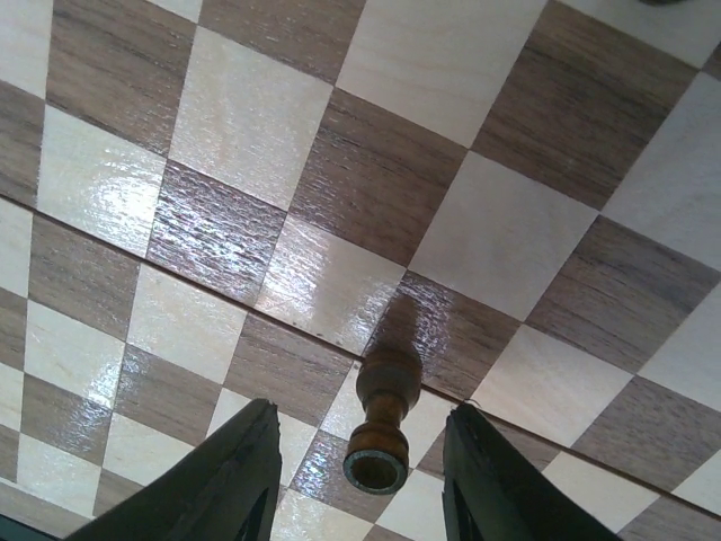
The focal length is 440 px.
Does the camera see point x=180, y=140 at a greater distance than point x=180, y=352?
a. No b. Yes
a
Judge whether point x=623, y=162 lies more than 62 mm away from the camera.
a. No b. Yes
b
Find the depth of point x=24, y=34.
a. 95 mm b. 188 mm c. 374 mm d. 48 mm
a
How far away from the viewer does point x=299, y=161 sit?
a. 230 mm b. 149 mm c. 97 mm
c
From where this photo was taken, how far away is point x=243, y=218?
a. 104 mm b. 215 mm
a
